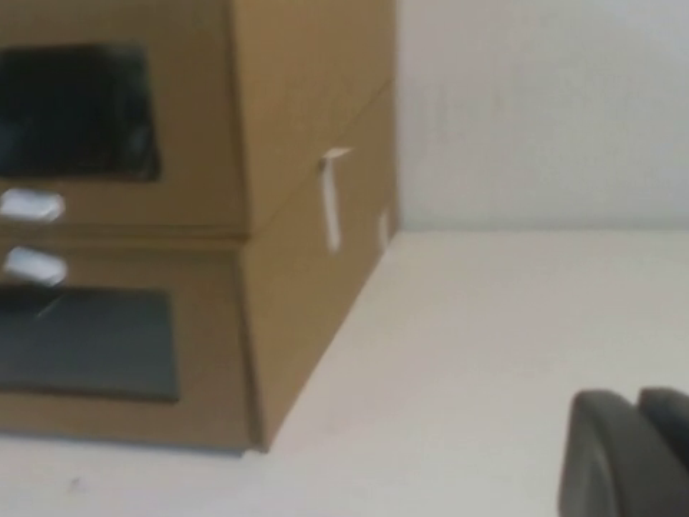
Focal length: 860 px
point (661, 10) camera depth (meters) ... 0.783
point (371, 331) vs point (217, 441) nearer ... point (217, 441)
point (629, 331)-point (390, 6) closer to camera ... point (629, 331)
